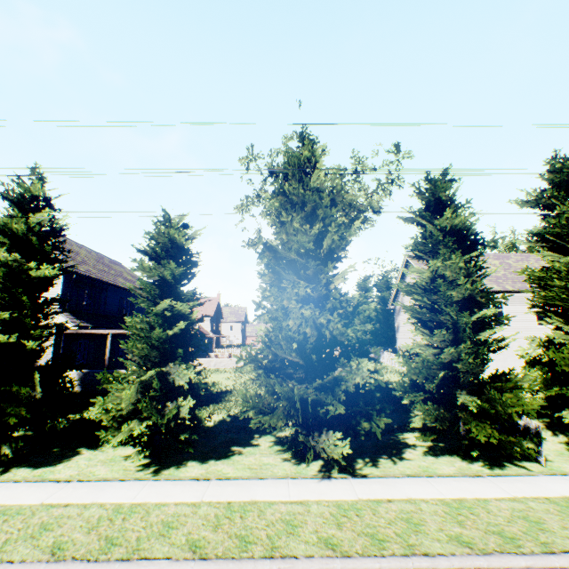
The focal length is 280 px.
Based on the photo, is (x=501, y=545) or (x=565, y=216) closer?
(x=501, y=545)

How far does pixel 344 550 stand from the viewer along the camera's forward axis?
215 inches

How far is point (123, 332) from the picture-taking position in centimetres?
1900

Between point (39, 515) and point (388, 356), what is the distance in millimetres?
27419

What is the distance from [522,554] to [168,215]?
13504 mm

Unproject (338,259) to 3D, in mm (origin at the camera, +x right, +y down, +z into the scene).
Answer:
(2016, -950, 10664)

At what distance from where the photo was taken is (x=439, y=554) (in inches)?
211

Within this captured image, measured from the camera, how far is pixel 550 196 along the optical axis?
11680 mm

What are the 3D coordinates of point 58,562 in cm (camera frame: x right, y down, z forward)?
(-416, 511, 523)

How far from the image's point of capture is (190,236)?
37.5ft

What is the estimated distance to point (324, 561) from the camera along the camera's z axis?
5211 mm

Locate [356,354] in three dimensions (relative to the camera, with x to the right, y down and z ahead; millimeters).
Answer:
(2656, 2559, 10430)

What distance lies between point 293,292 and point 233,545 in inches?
256

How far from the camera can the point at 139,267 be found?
32.2 feet

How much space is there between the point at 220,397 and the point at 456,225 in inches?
576

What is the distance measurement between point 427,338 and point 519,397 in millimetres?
3092

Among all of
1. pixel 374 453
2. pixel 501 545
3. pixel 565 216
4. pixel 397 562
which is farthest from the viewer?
pixel 565 216

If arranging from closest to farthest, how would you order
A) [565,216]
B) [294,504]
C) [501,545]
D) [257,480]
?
[501,545] → [294,504] → [257,480] → [565,216]

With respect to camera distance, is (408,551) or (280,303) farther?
(280,303)

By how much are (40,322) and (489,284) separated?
27.3 meters

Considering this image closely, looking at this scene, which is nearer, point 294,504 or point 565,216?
point 294,504

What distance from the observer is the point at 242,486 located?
25.8 ft

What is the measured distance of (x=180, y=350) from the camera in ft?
32.0
